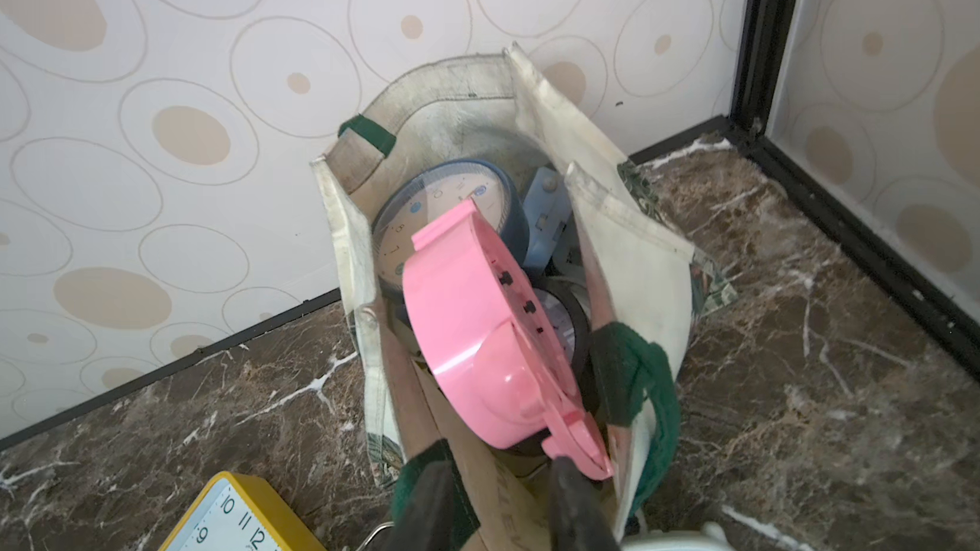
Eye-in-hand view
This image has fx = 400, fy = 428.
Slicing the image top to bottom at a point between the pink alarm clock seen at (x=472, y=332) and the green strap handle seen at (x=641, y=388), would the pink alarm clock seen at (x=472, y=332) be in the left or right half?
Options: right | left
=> left
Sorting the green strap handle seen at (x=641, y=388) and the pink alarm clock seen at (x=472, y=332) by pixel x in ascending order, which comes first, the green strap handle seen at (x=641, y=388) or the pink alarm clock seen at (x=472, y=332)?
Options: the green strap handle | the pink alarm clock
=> the pink alarm clock
